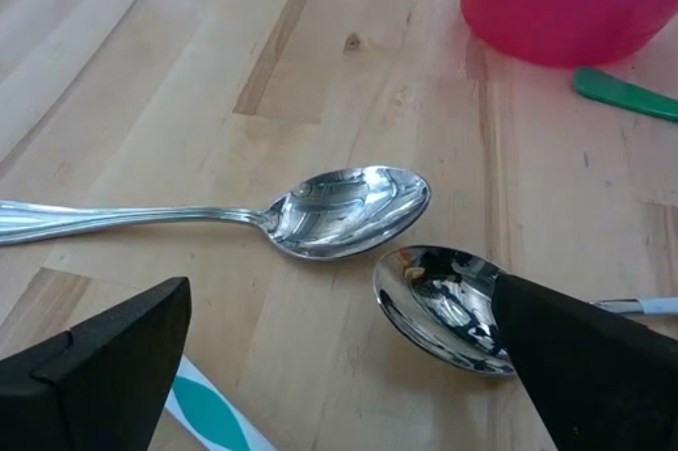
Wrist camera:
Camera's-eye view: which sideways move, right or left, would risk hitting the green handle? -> right
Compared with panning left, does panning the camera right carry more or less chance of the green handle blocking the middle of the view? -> more
